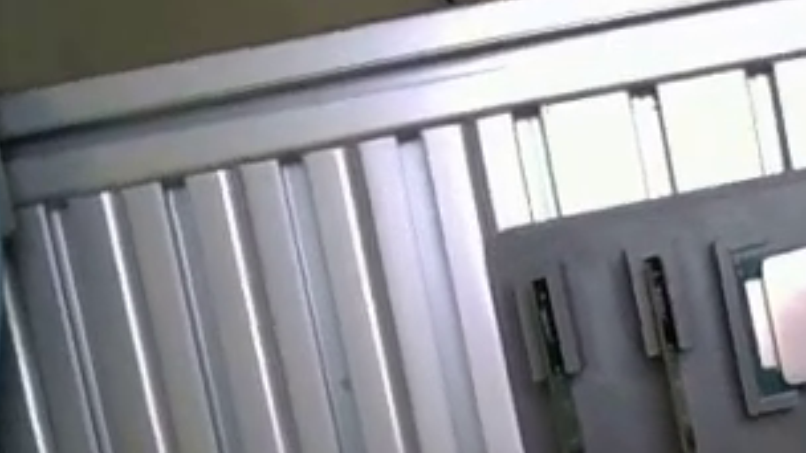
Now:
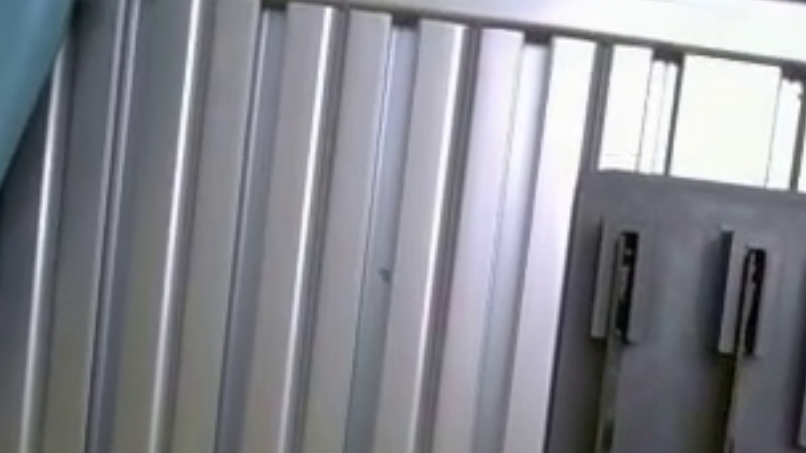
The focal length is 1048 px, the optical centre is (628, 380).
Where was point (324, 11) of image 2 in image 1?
[218, 175]
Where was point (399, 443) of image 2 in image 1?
out of view
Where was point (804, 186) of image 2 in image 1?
[682, 186]
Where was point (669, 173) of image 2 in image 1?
[560, 214]
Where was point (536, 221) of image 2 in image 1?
[460, 294]
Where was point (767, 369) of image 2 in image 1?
[699, 357]
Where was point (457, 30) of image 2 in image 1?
[336, 153]
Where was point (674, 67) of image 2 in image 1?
[535, 120]
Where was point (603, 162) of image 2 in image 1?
[501, 224]
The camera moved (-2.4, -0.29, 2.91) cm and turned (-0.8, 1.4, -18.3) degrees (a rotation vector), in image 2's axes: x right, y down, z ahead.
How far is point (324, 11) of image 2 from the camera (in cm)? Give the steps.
In image 1: (218, 175)
Lens distortion: small
With the camera's turn undone = (218, 175) rotated by (0.8, -1.4, 18.3) degrees = (276, 34)
Parallax in x = 276 - 324 = -48 px
Pixels from centre = 276 - 628 = -352 px
Depth = (focal length · move right - pixels from centre · move ahead) / parallax = (1048 · (-2.4) - (-352) · 2.91) / (-48) = (-2515.2 - (-1024.32)) / (-48) = -1490.88 / (-48) = 31.1 cm
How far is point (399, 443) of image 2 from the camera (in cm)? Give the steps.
In image 1: out of view, so can't triangulate
Depth by eye ≈ 32.4 cm
